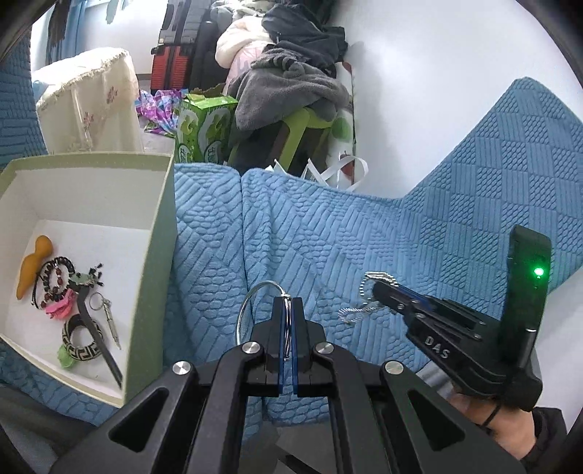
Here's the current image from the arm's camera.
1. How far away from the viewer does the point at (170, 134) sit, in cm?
Approx. 95.2 cm
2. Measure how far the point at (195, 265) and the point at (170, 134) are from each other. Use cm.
Approx. 106.3 cm
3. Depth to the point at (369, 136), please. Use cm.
Approx. 69.2 cm
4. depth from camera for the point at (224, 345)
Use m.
Approx. 0.192 m
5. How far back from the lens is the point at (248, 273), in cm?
Approx. 24.4 cm
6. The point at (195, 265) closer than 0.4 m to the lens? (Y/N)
Y
